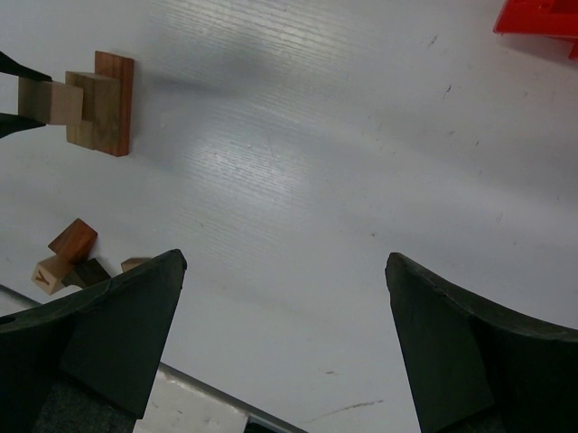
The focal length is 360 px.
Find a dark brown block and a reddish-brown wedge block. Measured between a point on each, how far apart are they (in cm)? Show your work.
Dark brown block: pixel (87, 274), depth ≈ 38.4 cm
Reddish-brown wedge block: pixel (73, 245), depth ≈ 38.0 cm
Difference across the image ≈ 3.4 cm
Depth difference = 38.4 - 38.0 = 0.4 cm
Distance = sqrt(difference across the image^2 + depth difference^2) = sqrt(3.4^2 + 0.4^2) = 3.4 cm
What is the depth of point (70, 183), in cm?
37.8
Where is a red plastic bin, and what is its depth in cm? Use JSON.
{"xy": [553, 18], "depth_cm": 18.7}
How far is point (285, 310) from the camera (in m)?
0.348
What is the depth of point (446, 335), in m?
0.088
